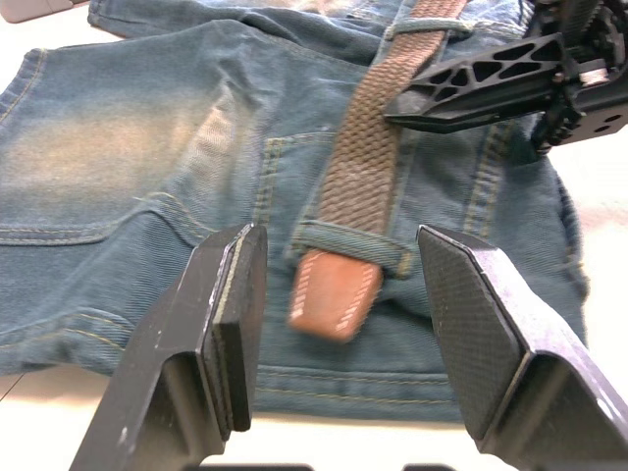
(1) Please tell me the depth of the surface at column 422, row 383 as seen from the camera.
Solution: 15.2 cm
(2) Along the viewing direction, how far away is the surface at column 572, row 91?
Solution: 16.2 cm
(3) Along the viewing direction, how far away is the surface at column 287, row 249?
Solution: 17.8 cm
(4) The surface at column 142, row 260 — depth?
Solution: 17.7 cm
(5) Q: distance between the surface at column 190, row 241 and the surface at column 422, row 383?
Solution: 12.3 cm
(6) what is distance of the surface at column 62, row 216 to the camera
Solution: 22.1 cm
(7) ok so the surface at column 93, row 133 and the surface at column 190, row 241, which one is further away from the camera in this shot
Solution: the surface at column 93, row 133
